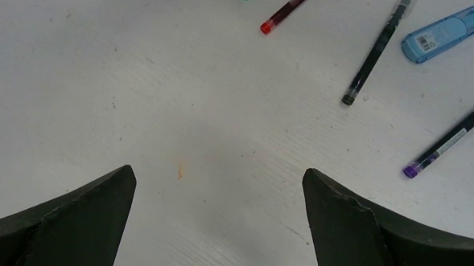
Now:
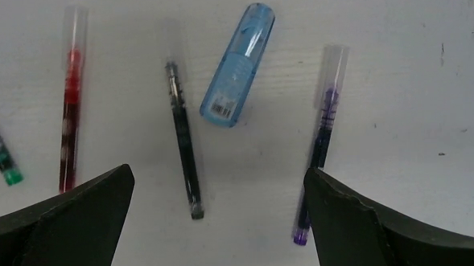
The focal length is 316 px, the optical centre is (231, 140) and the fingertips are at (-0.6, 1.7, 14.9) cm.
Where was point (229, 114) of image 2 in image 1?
[427, 49]
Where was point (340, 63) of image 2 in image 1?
out of view
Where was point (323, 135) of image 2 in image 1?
out of view
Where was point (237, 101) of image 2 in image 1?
[438, 46]
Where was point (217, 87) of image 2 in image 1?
[431, 29]
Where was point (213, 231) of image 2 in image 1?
[346, 122]
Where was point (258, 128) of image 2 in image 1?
[433, 79]
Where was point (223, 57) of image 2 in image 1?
[447, 16]
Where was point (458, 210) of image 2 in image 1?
out of view
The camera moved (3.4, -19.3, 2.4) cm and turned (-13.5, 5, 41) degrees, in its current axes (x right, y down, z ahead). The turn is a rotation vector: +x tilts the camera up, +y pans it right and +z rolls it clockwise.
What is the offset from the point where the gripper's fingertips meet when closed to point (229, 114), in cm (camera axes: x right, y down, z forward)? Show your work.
Match in image 1: (427, 49)
Lens distortion: small
Corrected for the turn = (427, 49) rotated by (13.5, -5, -41) degrees = (274, -142)
Shift in y = -142 - 114 = -256 px
Pixels from centre = -142 - 140 = -282 px
Depth = (focal length * move down - pixels from centre * move ahead) / shift = (316 * (-19.3) - (-282) * 2.4) / (-256) = (-6098.8 - (-676.8)) / (-256) = -5422 / (-256) = 21.2 cm
Right of the camera = (x - centre x) * depth / focal length = (229 - 231) * 21.2 / 316 = -0.1 cm
Down from the camera = (y - centre y) * depth / focal length = (114 - 140) * 21.2 / 316 = -1.7 cm
Offset = (right, down, depth) - fingertips = (-0.1, -1.7, 21.2) - (-0.6, 1.7, 14.9) = (0.5, -3.4, 6.3) cm
Between the fingers? no
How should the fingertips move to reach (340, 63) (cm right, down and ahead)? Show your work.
Match in image 1: out of view, so can't triangulate
Estimated depth ~ 21.5 cm
Right of the camera = (x - centre x) * depth / focal length = (340 - 231) * 21.5 / 316 = 7.4 cm
Down from the camera = (y - centre y) * depth / focal length = (63 - 140) * 21.5 / 316 = -5.2 cm
Offset = (right, down, depth) - fingertips = (7.4, -5.2, 21.5) - (-0.6, 1.7, 14.9) = (8.0, -6.9, 6.6) cm
Between the fingers? no
